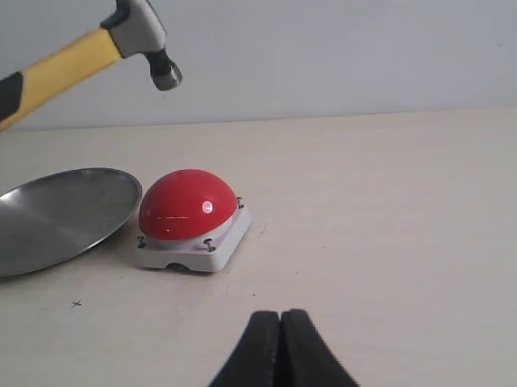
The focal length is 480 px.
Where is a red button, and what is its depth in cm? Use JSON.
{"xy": [191, 202], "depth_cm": 40.4}
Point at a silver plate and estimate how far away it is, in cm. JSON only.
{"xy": [47, 221], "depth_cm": 55.5}
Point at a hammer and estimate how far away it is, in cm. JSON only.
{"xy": [67, 71], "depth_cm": 35.3}
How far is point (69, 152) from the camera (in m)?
0.730
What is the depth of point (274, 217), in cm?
48.8
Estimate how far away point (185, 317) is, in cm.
38.4
